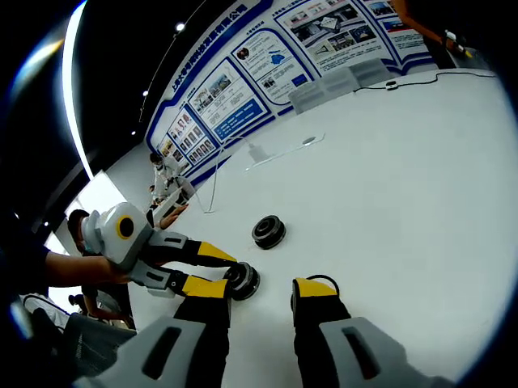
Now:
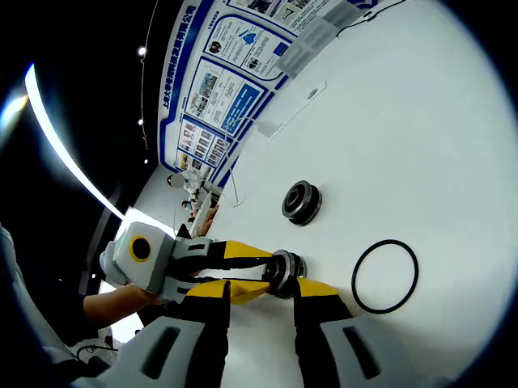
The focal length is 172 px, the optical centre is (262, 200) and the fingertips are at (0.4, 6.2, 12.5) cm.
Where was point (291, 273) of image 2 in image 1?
[247, 282]
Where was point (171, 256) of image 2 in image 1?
[147, 241]
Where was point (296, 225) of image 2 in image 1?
[260, 247]
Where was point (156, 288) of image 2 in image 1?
[127, 266]
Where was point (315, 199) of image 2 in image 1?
[280, 232]
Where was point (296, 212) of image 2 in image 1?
[263, 238]
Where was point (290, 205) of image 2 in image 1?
[260, 231]
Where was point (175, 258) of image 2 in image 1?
[150, 244]
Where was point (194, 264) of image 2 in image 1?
[166, 255]
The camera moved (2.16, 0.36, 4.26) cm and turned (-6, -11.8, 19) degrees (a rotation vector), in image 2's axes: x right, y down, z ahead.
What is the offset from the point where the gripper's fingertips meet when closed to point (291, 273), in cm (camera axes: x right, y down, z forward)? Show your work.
Match in image 1: (247, 282)
Lens distortion: too large to triangulate
Depth by eye ≈ 12.2 cm
Right of the camera ≈ 2.2 cm
Down from the camera ≈ 5.7 cm
Offset = (right, down, depth) - fingertips = (2.2, 5.7, 12.2) - (0.4, 6.2, 12.5) = (1.8, -0.5, -0.3) cm
Would closing now pinch that exact spot? yes
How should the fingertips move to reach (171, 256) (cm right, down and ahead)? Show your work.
Match in image 1: (147, 241)
Lens distortion: too large to triangulate
Depth by eye ≈ 17.0 cm
Right of the camera ≈ -10.5 cm
Down from the camera ≈ 6.5 cm
Offset = (right, down, depth) - fingertips = (-10.5, 6.5, 17.0) - (0.4, 6.2, 12.5) = (-10.9, 0.3, 4.5) cm
Would closing now pinch that exact spot? no
